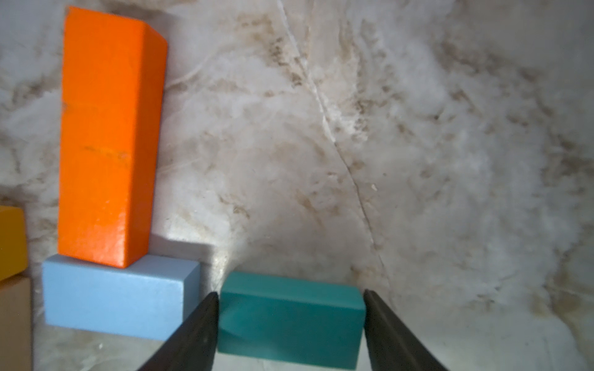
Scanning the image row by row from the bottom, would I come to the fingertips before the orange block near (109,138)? Yes.
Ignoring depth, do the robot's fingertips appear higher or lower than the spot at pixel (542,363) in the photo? The robot's fingertips are higher in the photo.
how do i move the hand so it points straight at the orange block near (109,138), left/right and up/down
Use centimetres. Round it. You'd go 7 centimeters to the left and 7 centimeters up.
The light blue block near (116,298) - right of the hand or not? no
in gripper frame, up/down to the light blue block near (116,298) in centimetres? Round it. That's 1 centimeter up, gripper frame.
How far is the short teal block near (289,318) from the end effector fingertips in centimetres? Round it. Approximately 1 centimeter.
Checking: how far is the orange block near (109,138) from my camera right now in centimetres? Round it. 8 centimeters, roughly.
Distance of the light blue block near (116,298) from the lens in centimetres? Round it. Estimated at 9 centimeters.
